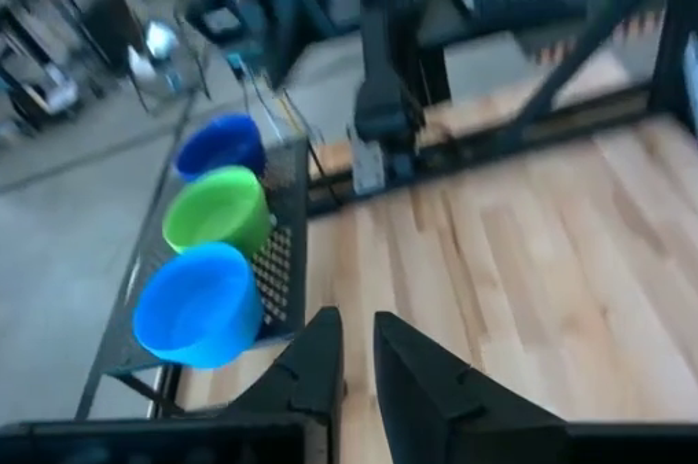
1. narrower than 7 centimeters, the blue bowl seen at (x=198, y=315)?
No.
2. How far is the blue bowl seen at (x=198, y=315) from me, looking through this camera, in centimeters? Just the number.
46.3
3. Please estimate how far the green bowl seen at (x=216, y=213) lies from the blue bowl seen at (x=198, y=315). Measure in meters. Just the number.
0.147
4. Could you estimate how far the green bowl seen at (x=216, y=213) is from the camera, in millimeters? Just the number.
557
